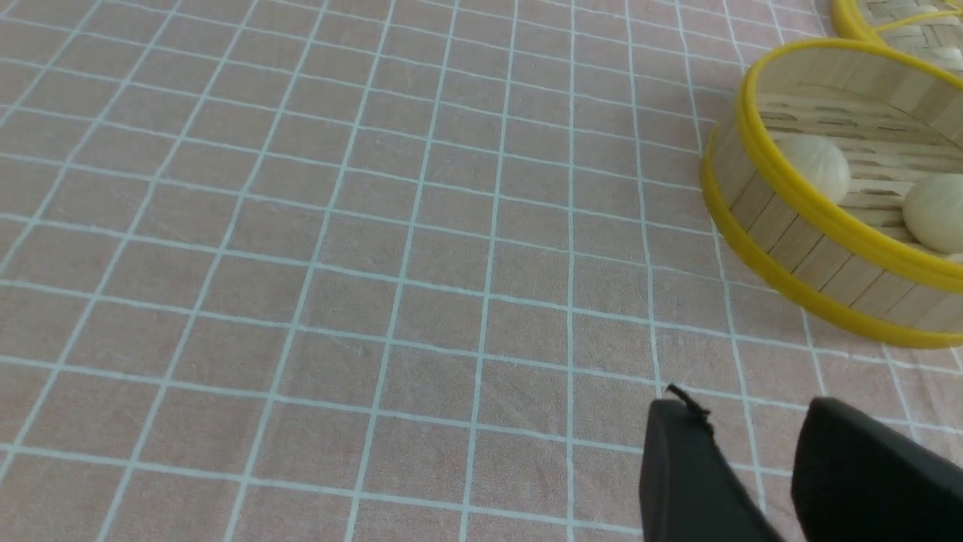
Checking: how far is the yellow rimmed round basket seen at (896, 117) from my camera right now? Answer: about 20.3 inches
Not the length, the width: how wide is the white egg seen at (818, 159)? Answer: about 1.8 inches
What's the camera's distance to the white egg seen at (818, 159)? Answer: about 15.8 inches
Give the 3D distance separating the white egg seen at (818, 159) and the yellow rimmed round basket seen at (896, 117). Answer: about 6.6 inches
